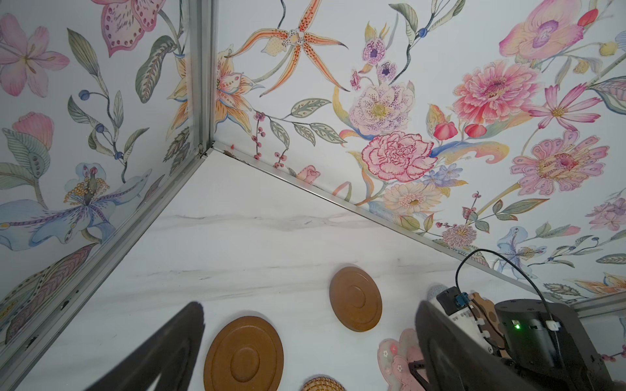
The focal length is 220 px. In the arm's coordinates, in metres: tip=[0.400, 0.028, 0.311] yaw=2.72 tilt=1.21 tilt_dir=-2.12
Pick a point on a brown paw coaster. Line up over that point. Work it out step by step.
Brown paw coaster: at (244, 357)
Going straight down, the gripper lands at: (236, 374)
Offset right in the picture ≈ 0.007 m
Offset up in the picture ≈ 0.018 m
Picture right, in the arm's axes = (cos(yaw), sin(yaw)) = (cos(2.72), sin(2.72)) = (-0.912, 0.409)
Picture up, in the arm's axes = (-sin(yaw), cos(yaw)) = (-0.409, -0.912)
Move = offset right × picture right + offset up × picture up = 0.007 × (-0.912, 0.409) + 0.018 × (-0.409, -0.912) = (-0.014, -0.014) m
Target = tip + move = (0.400, 0.028) + (-0.014, -0.014) = (0.386, 0.014) m
Distance to move = √((-0.014)² + (-0.014)²) = 0.01980 m
Lined up to begin with (within 0.02 m)? 0.01980 < 0.02, so yes
